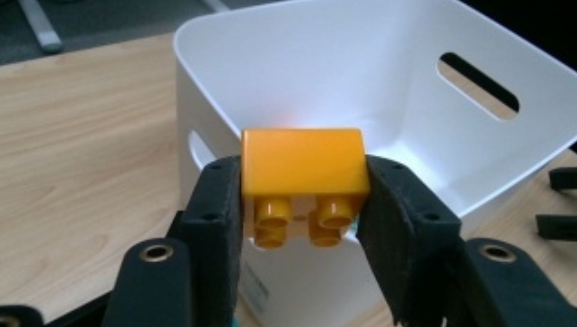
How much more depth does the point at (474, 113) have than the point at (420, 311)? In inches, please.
About 11.1 inches.

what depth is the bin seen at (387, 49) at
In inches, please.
About 14.7 inches.

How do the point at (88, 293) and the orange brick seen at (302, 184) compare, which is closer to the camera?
The orange brick seen at (302, 184).

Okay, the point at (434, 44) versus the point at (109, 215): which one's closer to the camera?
The point at (109, 215).

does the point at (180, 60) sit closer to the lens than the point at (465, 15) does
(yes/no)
Yes.

